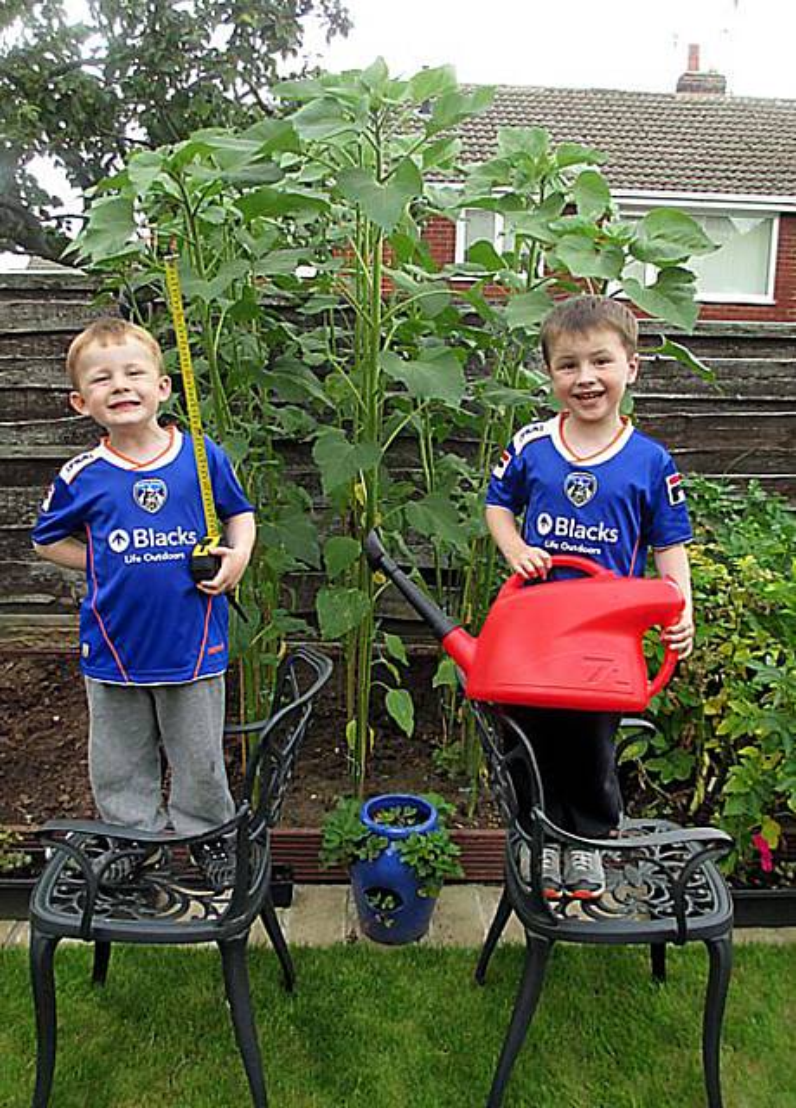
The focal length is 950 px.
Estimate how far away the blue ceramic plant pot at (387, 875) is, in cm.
212.3
